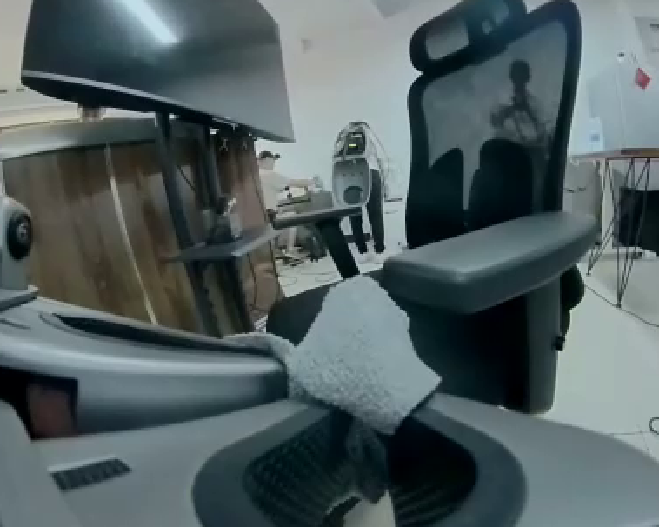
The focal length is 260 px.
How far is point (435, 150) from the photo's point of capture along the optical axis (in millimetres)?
608

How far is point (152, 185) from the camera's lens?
841 mm

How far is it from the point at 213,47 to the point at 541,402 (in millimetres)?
1206

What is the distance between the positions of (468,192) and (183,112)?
0.80 meters

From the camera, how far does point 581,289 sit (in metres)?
0.34

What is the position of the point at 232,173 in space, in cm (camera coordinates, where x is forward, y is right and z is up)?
(109.7, -43.0, 39.0)

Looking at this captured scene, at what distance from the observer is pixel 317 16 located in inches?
106.36

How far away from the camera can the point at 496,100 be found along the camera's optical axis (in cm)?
43.0

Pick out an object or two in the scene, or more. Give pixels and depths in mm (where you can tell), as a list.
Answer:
- cloth (357, 348)
- armrest (496, 253): 141 mm

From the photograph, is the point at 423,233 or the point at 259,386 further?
the point at 423,233

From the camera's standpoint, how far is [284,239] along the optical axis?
10.394ft

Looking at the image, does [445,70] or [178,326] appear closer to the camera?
[445,70]

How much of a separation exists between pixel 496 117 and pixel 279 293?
3.588 feet

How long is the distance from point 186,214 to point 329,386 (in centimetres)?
87.6

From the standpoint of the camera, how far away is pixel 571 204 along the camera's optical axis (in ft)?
5.47

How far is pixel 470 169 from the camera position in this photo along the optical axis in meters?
0.51

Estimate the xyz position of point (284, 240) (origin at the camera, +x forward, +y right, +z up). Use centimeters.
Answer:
(317.4, -54.9, 27.2)

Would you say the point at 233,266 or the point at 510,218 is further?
the point at 233,266
